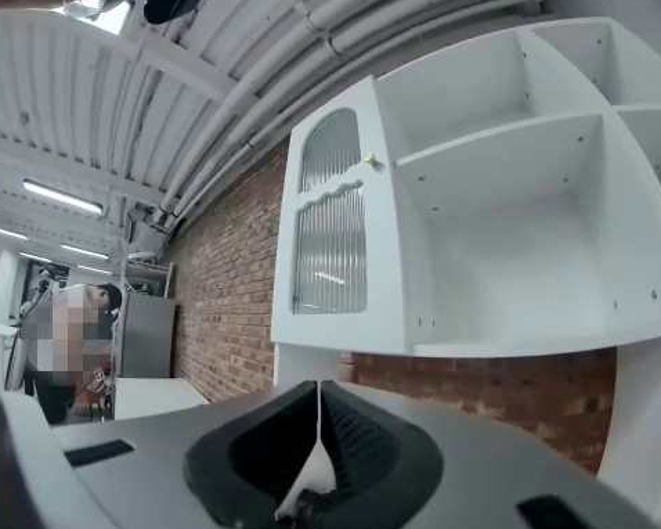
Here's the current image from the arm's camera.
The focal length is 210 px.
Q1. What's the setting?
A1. An indoor workspace with brick walls

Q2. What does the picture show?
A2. A wide-angle view of a white cabinet with open shelves and a ribbed-glass door against a brick wall, with a person in the background and a gripper at the bottom.

Q3. how much further is pixel (216, 115) than the small gold knob located at (374, 162) from the cam
Answer in a sentence.
A3. Pixel (216, 115) is farther from the camera than the small gold knob located at (374, 162) by 72 cm.

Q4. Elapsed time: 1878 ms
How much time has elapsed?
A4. 1878 ms

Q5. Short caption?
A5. White cabinet by a brick wall

